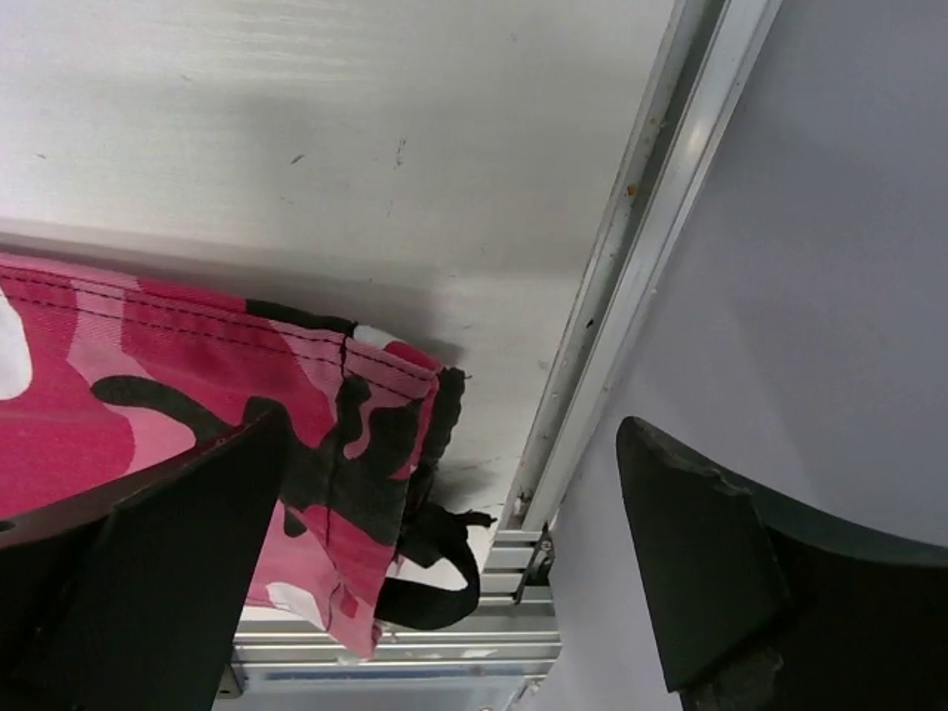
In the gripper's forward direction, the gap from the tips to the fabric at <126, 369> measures 1.3cm.
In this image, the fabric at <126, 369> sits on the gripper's left.
